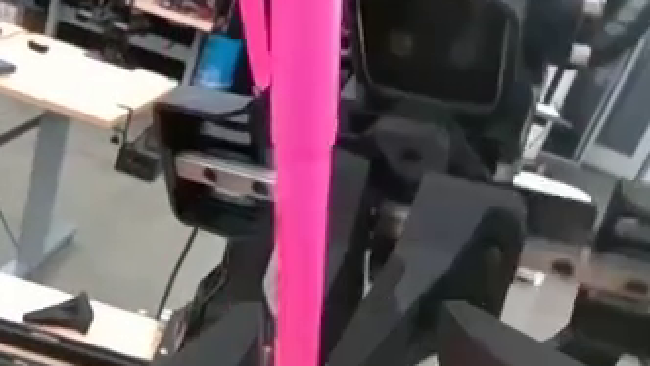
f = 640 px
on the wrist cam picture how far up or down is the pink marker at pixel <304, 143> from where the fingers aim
1.2 inches up
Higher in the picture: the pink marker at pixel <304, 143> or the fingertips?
the pink marker at pixel <304, 143>
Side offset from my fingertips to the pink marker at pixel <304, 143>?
0.4 inches left
